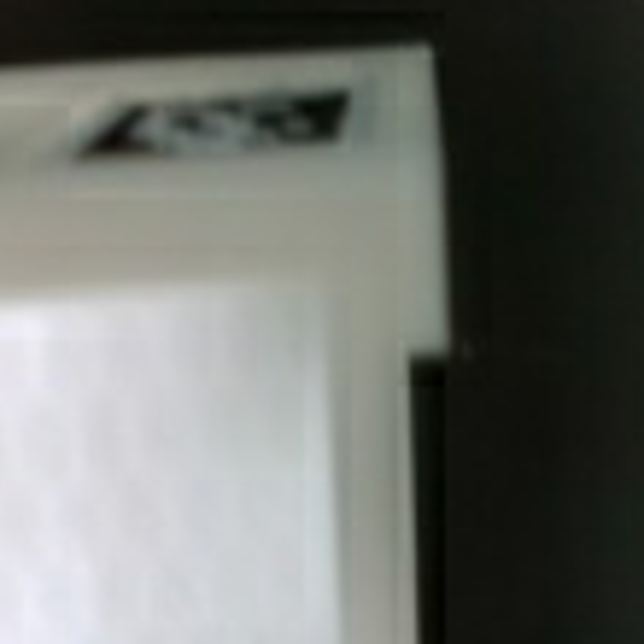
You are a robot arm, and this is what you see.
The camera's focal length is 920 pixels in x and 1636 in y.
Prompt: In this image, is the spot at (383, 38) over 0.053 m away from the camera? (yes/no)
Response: Yes.

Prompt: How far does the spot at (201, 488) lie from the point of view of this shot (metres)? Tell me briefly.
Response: About 0.114 m.

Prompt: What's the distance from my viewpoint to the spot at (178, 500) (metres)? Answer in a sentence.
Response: The camera is 0.115 m from the spot at (178, 500).

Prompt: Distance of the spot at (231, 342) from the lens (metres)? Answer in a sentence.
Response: Its depth is about 0.111 m.

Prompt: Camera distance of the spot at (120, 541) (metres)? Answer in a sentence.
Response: It's 0.116 m away.

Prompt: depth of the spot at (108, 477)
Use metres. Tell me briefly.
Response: Roughly 0.115 m.

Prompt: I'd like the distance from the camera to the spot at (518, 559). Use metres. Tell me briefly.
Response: Depth: 0.113 m.

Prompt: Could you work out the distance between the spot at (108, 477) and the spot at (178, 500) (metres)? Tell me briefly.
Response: Roughly 0.008 m.

